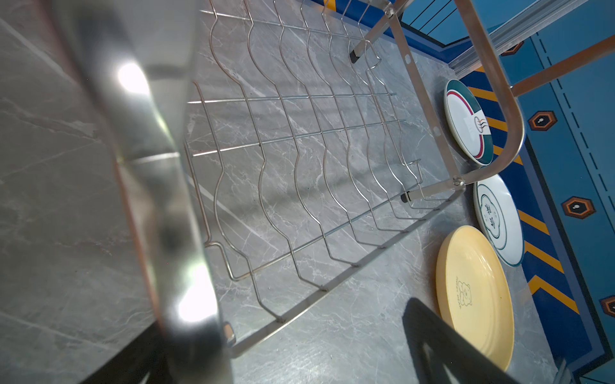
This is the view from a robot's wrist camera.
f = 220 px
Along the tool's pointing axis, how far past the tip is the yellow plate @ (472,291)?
approximately 19.3 cm
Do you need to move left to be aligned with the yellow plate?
no
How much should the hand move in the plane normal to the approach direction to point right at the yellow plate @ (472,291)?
right 30.3 cm, down 22.8 cm
